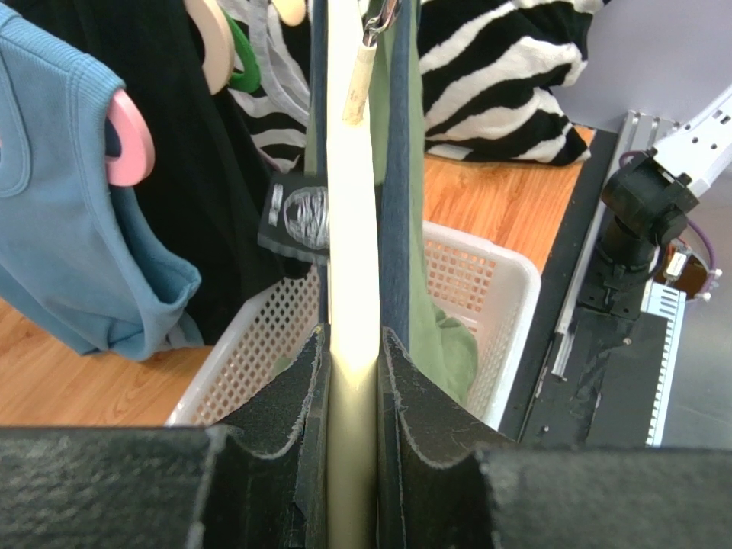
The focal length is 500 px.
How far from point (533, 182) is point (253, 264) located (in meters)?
0.475

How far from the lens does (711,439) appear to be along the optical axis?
51.1 centimetres

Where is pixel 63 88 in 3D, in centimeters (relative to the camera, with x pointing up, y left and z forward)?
(8.7, 14.1, 22.7)

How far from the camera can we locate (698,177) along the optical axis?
1.642 feet

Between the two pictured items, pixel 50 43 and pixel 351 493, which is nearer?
pixel 351 493

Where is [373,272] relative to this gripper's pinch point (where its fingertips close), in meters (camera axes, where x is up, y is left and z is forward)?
(0.021, -0.005, -0.026)

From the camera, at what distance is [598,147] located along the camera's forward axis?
786 mm

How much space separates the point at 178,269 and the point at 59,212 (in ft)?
0.290

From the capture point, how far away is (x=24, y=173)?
0.298m

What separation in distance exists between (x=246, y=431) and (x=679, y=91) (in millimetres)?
914

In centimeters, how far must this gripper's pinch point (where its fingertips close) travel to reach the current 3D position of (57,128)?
21.0

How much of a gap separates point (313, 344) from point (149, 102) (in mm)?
264

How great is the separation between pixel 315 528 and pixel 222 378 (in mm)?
428

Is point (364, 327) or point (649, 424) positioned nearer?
point (364, 327)

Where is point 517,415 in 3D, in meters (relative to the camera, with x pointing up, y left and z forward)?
(-0.154, -0.165, 0.539)

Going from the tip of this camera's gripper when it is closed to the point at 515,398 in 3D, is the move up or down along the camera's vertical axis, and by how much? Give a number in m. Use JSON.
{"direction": "down", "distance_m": 0.117}

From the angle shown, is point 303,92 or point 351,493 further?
point 303,92

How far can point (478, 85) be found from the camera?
0.688m

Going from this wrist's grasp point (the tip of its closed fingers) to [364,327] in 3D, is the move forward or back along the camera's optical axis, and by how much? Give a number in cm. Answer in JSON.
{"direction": "back", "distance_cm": 3.0}

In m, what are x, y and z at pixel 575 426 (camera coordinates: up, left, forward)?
(-0.161, -0.222, 0.524)

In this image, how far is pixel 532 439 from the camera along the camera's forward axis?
52.0 cm

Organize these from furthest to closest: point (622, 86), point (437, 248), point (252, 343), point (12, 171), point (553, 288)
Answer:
point (622, 86) → point (553, 288) → point (437, 248) → point (252, 343) → point (12, 171)

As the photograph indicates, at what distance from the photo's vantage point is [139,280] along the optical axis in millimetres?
348

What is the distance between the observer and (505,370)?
45.3cm

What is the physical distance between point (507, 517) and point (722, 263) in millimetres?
758

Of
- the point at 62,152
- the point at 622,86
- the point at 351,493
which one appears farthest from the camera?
the point at 622,86

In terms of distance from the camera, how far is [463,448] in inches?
2.67
